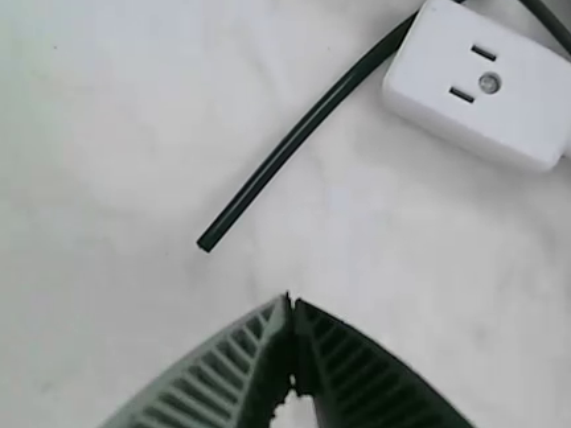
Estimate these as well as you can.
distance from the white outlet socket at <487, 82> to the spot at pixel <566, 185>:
34 millimeters.
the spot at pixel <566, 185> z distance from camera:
149 millimeters.
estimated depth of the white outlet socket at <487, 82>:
142 millimeters.
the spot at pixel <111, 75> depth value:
168 millimeters.
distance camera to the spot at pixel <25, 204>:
175 millimeters.
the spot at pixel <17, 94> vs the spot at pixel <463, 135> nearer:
The spot at pixel <463, 135>.
